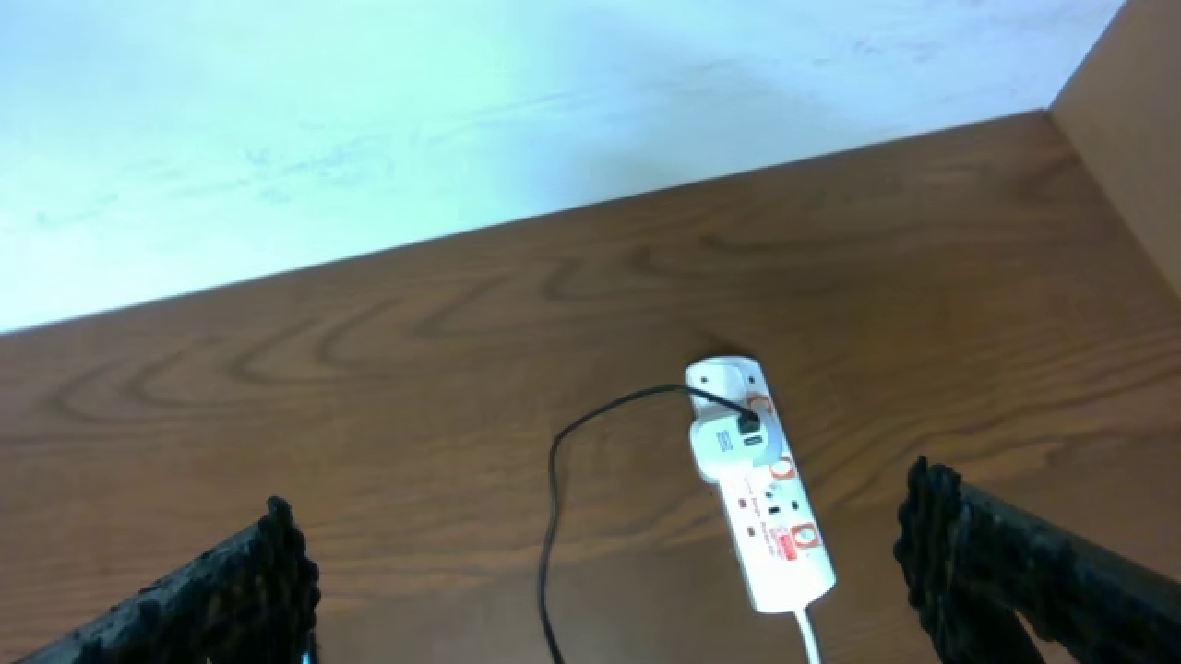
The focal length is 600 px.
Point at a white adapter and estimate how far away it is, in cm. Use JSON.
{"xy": [751, 471], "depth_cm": 48.8}
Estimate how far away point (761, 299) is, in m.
0.578
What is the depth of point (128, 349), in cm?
63.7
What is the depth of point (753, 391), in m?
0.517
